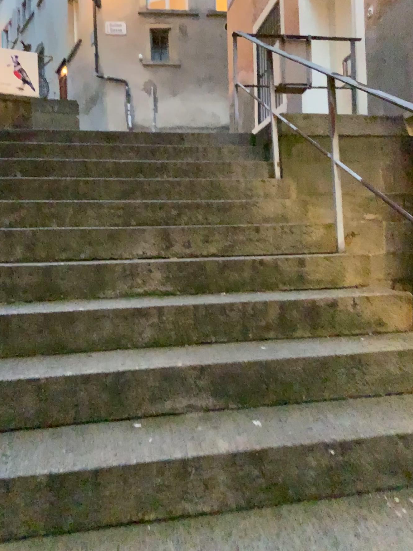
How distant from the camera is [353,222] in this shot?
357cm

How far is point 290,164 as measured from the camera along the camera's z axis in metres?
3.67

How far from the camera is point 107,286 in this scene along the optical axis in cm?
218

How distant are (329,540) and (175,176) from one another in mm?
2560

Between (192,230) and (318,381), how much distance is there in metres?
1.25

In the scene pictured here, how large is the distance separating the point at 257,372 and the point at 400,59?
11.0 feet

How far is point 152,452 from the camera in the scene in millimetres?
1352

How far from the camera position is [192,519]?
1.31 m

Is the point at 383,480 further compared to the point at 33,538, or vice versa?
the point at 383,480

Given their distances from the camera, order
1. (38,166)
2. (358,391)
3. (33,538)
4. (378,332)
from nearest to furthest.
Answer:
(33,538)
(358,391)
(378,332)
(38,166)

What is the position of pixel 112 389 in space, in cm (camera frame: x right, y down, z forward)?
(-30, 36, 159)

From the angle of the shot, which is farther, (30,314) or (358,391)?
(30,314)

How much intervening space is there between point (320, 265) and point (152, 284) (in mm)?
864

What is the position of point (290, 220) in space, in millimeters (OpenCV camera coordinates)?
(485, -317, 2869)

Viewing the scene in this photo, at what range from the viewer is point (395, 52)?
158 inches

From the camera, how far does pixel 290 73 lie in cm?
465

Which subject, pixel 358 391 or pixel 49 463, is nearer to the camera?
pixel 49 463

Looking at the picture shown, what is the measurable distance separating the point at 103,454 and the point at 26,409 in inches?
13.8

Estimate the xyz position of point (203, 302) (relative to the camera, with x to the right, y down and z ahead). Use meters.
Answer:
(-0.01, 0.11, 2.00)

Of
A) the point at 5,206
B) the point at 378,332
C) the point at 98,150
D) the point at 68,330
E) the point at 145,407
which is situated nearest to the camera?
the point at 145,407

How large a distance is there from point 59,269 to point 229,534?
1.42 meters

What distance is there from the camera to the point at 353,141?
151 inches

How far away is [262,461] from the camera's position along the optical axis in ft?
4.48
